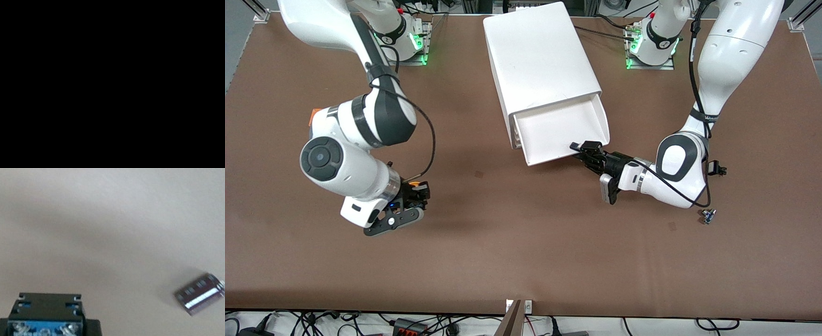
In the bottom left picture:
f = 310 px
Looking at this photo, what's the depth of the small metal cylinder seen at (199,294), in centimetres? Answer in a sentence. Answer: The depth is 36.5 centimeters.
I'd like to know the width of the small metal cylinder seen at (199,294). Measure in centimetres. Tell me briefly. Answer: Around 3.2 centimeters across.
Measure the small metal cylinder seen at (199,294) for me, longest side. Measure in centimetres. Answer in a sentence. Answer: That's around 5.5 centimeters.
